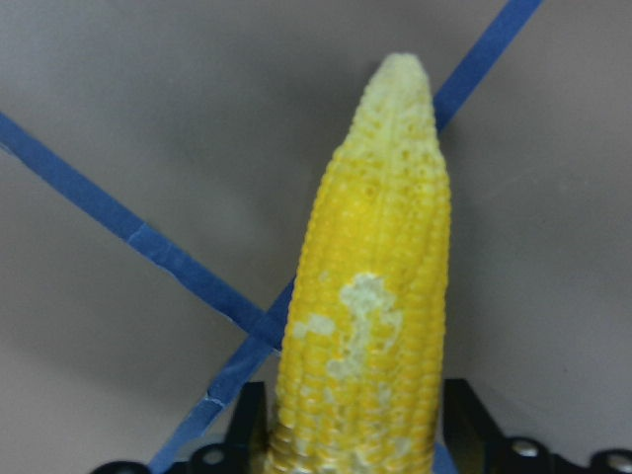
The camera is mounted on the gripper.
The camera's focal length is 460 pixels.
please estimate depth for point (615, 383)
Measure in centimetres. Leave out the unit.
17

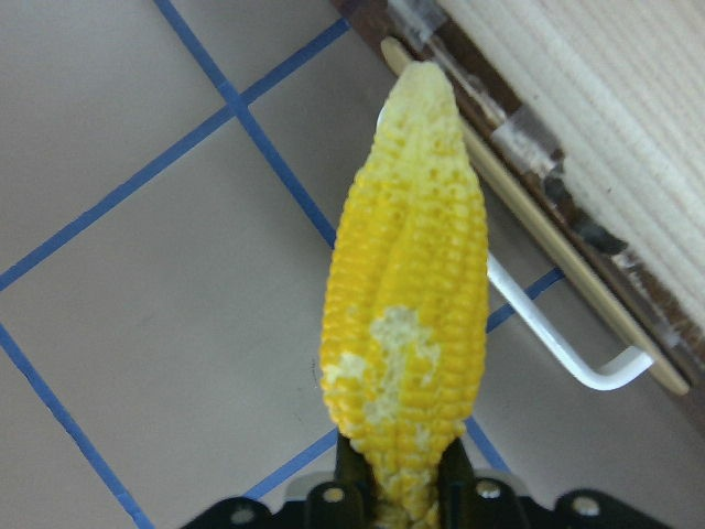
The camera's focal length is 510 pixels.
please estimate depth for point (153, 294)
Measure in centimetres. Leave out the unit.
39

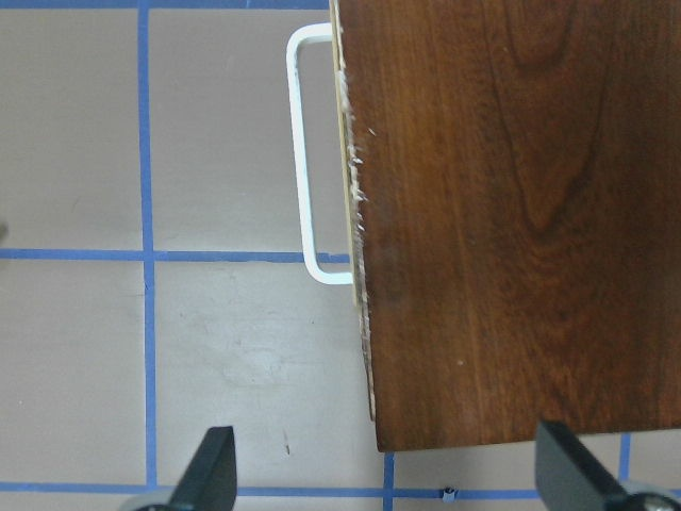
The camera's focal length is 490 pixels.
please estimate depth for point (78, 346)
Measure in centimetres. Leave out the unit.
49

